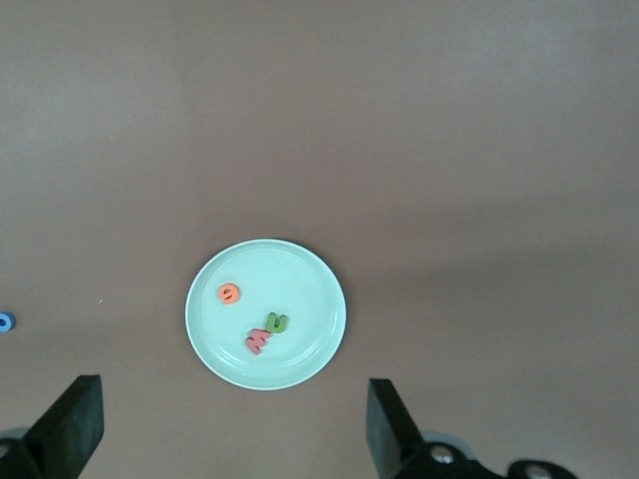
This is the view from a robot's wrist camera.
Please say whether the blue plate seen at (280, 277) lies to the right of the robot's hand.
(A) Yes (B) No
A
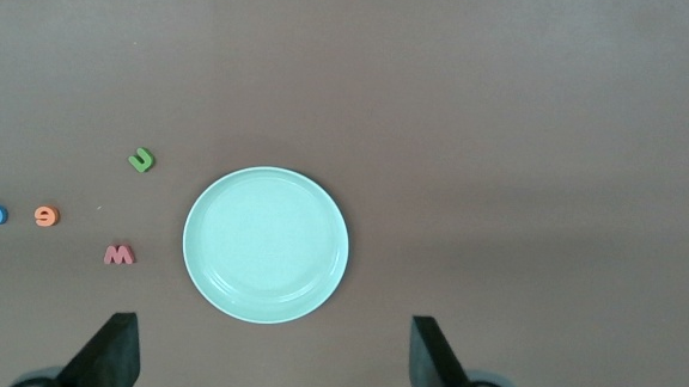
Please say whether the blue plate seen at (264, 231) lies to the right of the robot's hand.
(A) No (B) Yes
A
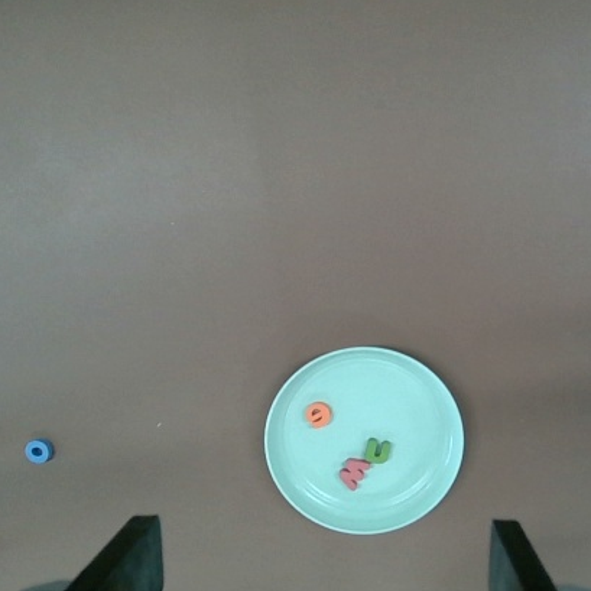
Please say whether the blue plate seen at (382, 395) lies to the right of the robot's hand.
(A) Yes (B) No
A
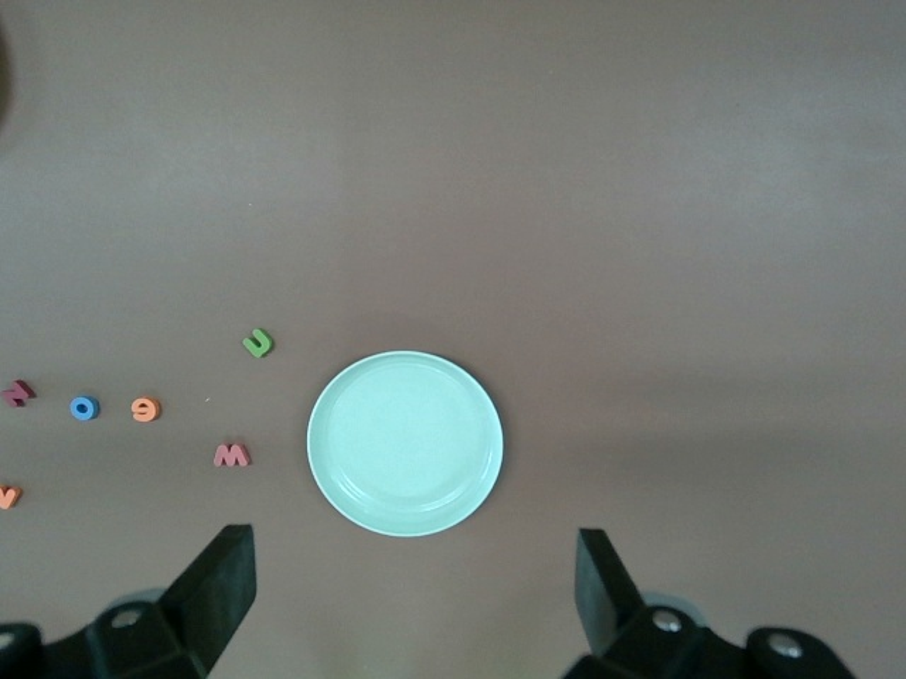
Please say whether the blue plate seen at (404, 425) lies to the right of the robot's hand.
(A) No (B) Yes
A
